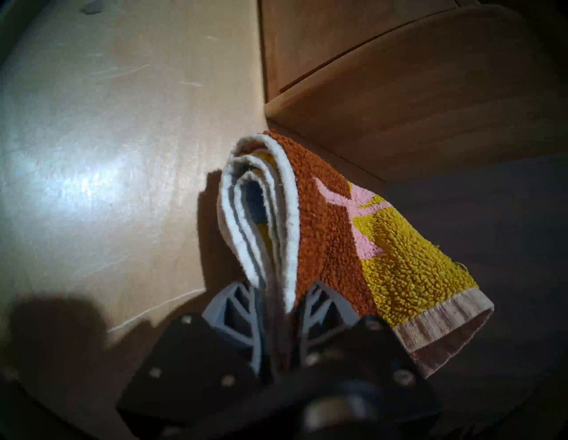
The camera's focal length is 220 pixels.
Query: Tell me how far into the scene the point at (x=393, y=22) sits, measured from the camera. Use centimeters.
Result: 10.0
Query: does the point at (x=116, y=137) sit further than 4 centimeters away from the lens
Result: yes
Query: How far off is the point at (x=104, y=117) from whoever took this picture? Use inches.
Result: 3.3
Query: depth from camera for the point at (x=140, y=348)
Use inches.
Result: 3.5
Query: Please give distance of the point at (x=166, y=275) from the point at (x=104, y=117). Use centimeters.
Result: 8.0
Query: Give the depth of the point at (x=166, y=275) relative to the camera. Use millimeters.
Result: 103
